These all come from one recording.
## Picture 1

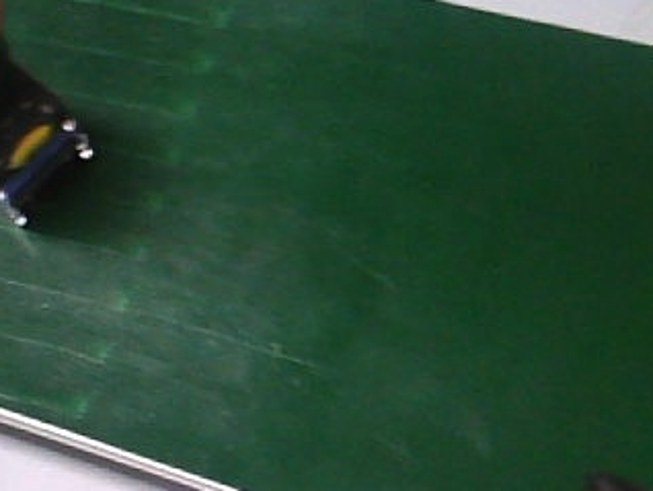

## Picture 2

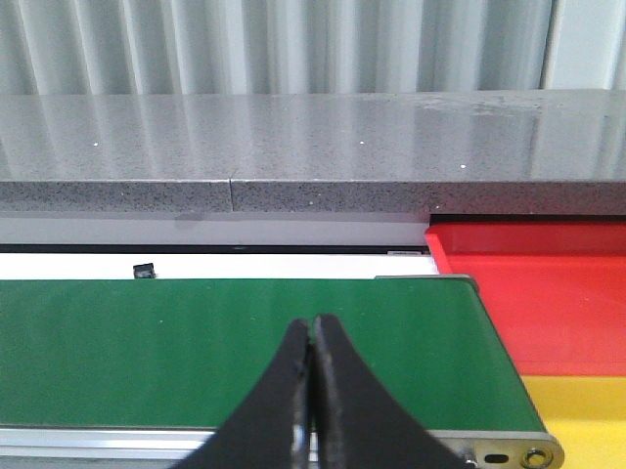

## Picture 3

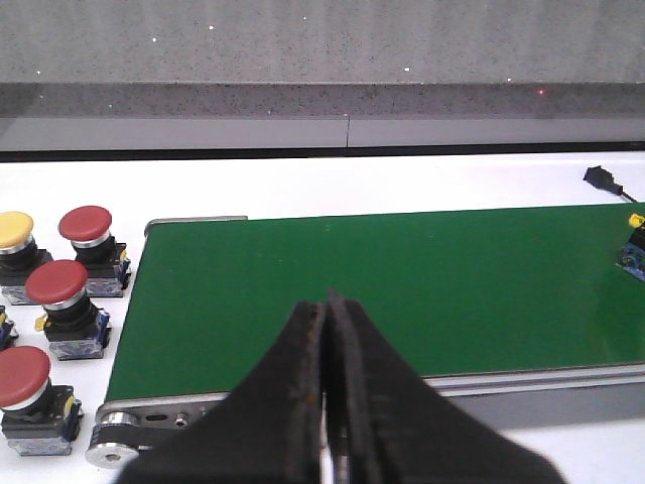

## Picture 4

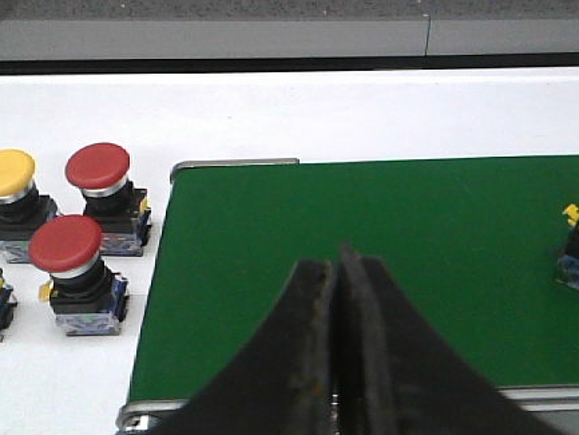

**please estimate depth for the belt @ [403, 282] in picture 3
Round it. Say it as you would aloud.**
fourteen inches

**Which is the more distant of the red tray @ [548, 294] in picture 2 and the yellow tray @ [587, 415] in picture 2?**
the red tray

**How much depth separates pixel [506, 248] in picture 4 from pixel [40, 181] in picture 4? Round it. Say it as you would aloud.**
six inches

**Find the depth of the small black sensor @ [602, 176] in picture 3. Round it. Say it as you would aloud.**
twenty-two inches

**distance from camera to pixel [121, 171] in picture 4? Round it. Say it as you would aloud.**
sixteen inches

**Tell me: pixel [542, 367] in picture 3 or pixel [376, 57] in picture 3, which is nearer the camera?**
pixel [542, 367] in picture 3

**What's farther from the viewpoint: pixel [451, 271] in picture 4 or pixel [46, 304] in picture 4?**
pixel [46, 304] in picture 4

